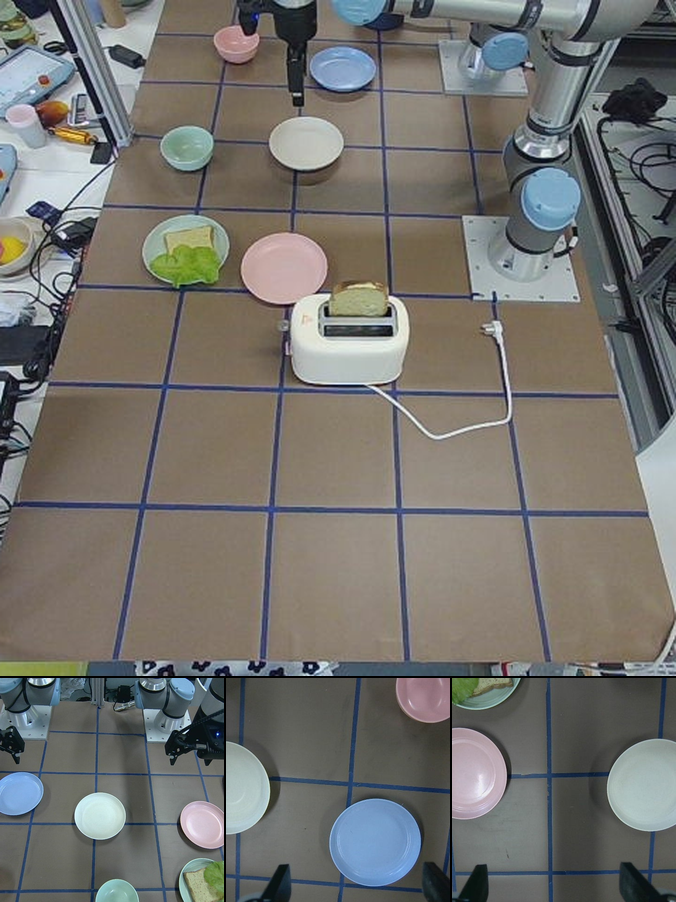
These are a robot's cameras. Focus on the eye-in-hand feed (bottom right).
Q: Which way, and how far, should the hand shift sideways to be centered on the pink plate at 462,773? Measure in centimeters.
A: left 18.2 cm
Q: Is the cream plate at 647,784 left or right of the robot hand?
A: right
